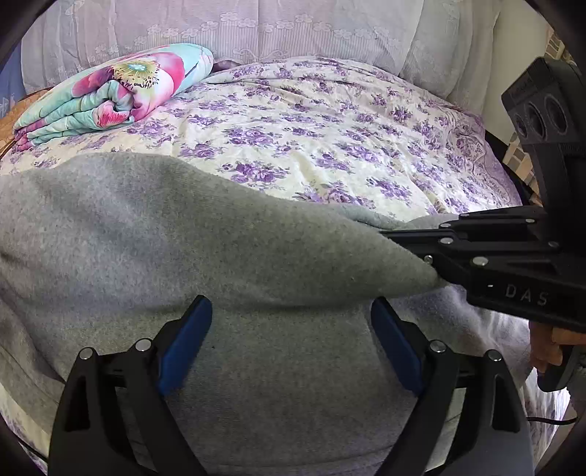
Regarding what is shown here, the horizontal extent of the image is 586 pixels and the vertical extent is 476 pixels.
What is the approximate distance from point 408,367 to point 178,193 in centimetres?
12.2

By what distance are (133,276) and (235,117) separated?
328mm

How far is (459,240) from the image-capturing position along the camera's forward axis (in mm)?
90

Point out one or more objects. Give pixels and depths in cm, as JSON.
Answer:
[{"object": "grey fleece pants", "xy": [154, 234], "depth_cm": 9.3}]

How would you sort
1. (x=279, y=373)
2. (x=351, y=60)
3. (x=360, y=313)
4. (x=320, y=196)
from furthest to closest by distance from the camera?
(x=351, y=60) → (x=320, y=196) → (x=360, y=313) → (x=279, y=373)

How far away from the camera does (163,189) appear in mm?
93

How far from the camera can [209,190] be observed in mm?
98

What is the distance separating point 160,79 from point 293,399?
0.43 meters

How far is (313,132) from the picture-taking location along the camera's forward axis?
13.28 inches

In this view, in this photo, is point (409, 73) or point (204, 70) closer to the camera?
point (204, 70)

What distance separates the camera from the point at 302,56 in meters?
0.49

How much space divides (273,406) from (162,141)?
0.29 m

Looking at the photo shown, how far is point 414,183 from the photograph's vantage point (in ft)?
0.94

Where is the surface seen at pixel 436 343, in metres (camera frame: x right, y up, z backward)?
(0.056, -0.039, -0.066)

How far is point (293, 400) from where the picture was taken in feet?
0.26

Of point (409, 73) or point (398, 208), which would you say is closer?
point (398, 208)

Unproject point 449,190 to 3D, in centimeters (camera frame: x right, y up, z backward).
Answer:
(27.8, 8.8, -31.6)

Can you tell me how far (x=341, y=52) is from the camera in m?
0.47
